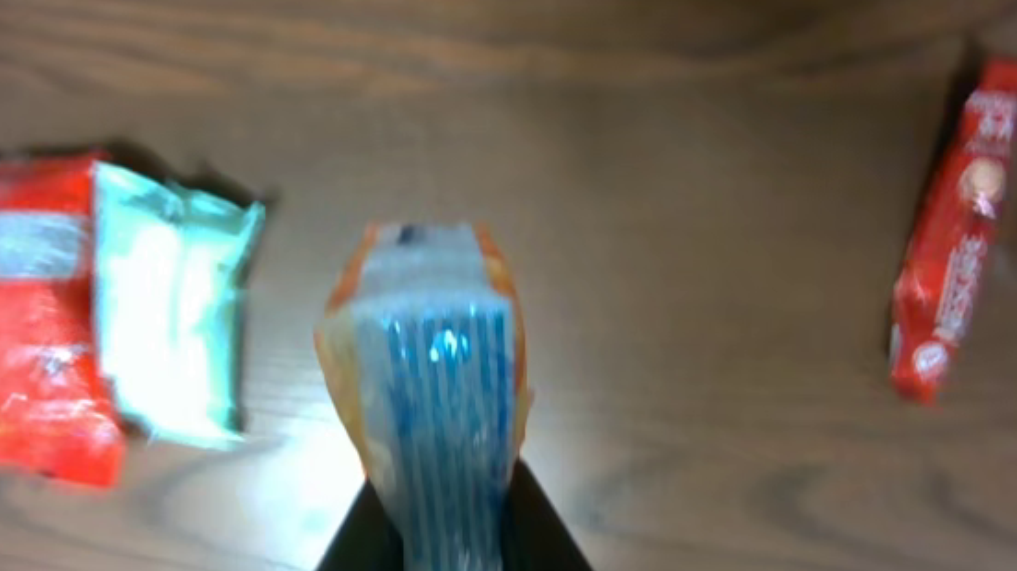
Is this statement false or true: the red packet at pixel <935, 290> is not to the left of the green package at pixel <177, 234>?

true

To set a cup at the far right of the pair in the image, next to which object should it go, the green package or the red packet at pixel <935, 290>?

the red packet

